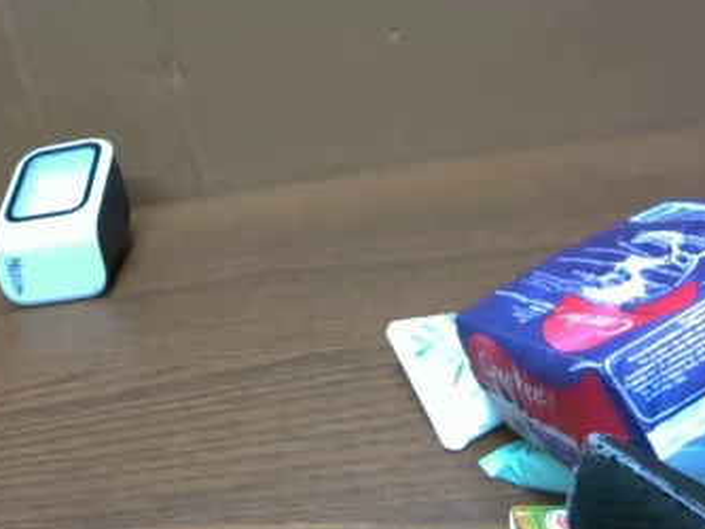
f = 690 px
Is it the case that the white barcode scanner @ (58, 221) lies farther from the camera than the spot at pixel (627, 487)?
yes

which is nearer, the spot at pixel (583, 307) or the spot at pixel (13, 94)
spot at pixel (583, 307)

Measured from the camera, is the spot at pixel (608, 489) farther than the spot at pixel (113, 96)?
no

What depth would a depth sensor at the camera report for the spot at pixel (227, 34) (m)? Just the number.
0.575

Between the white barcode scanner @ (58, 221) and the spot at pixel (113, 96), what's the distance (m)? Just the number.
0.166

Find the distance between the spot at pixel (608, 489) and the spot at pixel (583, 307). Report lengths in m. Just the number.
0.171

